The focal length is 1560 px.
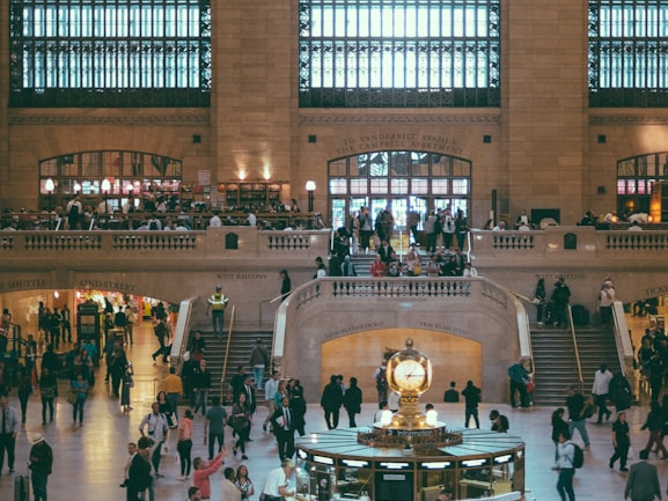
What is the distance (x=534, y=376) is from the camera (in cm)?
3636

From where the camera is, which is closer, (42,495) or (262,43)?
(42,495)

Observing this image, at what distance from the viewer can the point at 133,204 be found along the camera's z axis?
51345mm

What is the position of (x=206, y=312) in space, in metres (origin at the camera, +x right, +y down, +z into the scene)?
(-3.45, 1.70, 42.63)

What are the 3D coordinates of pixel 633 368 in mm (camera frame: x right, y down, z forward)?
(7195, 2837, 37277)

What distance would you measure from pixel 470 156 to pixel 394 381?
103 ft

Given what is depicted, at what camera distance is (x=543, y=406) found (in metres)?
35.3

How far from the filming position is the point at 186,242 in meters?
43.0

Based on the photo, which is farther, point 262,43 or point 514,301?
point 262,43

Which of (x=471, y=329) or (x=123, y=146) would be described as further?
(x=123, y=146)

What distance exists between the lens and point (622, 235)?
42.5 metres

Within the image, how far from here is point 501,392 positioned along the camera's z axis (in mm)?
37455

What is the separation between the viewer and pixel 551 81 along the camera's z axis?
50.2 m

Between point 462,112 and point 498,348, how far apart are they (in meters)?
15.0

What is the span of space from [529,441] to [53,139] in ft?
87.0

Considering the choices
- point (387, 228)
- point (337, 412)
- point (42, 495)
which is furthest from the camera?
point (387, 228)

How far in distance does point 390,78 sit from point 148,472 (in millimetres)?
30719

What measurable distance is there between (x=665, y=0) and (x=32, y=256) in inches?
888

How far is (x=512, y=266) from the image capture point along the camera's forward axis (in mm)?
41783

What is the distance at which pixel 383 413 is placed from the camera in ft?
67.6

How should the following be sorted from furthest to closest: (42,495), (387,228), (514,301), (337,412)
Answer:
(387,228) > (514,301) > (337,412) > (42,495)

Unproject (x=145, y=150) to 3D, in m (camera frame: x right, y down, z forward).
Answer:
(-6.24, -3.30, 51.99)

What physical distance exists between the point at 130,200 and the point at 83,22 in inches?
284
